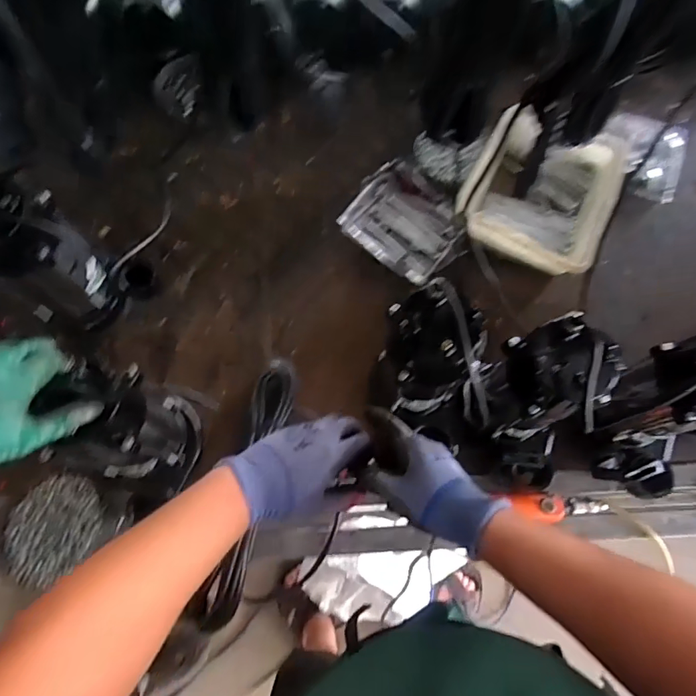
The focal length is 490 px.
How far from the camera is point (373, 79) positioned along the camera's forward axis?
2.966ft

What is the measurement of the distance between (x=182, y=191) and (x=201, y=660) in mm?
1156

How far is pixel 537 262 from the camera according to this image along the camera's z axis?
0.740 meters

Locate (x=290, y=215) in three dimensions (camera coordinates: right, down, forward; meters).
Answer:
(-0.097, -0.225, 0.827)

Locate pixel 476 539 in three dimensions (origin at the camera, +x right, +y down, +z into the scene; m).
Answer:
(0.113, 0.168, 0.431)

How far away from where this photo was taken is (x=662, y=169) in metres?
0.850

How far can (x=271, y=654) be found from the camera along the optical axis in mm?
1248

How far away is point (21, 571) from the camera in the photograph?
60.7 centimetres

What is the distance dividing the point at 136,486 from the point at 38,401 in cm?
25.6

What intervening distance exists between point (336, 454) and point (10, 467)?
0.497m

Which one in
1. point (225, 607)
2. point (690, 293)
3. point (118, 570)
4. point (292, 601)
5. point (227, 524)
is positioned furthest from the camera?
point (292, 601)

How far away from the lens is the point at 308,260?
798 millimetres

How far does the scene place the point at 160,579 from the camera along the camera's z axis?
0.368m

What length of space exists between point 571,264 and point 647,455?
286 mm

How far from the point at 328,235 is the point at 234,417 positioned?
33.2 centimetres

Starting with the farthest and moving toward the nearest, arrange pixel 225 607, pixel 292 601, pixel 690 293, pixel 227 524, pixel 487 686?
1. pixel 292 601
2. pixel 690 293
3. pixel 225 607
4. pixel 227 524
5. pixel 487 686

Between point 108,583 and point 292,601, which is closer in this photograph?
point 108,583

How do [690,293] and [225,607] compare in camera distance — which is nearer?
[225,607]

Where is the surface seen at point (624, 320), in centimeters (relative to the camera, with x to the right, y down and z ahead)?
(44.5, -4.5, 78.7)

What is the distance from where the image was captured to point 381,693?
0.325 m

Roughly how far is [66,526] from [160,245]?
16.84 inches

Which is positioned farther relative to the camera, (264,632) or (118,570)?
(264,632)

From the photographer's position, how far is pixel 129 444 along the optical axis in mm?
478
